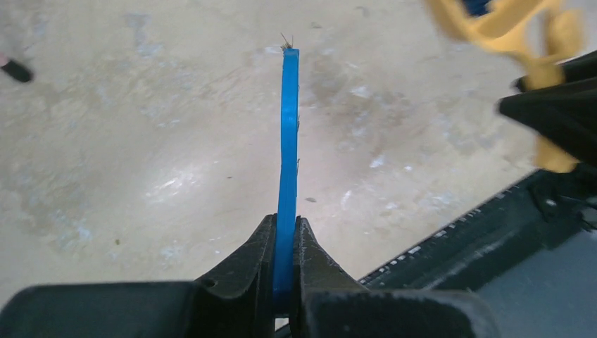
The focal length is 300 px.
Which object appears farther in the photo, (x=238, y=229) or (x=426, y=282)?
(x=426, y=282)

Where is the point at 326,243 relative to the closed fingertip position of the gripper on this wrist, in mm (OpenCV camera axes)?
(41, 79, 287)

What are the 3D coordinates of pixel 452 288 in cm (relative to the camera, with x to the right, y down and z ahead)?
(22.7, 17.7, 45.7)

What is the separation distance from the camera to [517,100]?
21.9cm

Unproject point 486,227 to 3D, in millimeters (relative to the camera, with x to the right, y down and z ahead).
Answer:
(283, 86, 462)

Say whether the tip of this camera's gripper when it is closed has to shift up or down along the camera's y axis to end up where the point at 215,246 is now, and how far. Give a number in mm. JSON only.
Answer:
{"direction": "down", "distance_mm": 79}

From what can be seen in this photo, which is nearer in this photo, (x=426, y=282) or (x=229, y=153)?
(x=229, y=153)

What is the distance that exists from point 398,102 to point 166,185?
13.42 inches

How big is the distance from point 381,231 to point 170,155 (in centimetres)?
31.4

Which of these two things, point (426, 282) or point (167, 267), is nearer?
point (167, 267)

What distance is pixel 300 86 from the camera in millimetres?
413

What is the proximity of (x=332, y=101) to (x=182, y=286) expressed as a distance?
406 mm

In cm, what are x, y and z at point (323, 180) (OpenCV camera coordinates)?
(2.9, 1.3, 42.7)

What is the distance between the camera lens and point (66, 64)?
1.222 ft

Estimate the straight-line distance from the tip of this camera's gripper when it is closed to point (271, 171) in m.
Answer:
0.271

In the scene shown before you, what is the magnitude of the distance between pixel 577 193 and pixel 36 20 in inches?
31.02

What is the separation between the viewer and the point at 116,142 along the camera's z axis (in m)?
0.387

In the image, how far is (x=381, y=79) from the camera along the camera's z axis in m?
0.427

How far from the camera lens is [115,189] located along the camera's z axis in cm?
39.2

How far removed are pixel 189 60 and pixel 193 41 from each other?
0.083ft

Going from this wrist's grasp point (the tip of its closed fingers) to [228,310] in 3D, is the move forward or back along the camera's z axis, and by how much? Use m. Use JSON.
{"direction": "back", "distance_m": 0.105}

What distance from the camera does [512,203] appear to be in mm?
465

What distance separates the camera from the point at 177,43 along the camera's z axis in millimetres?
388

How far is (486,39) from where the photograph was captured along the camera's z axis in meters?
0.178
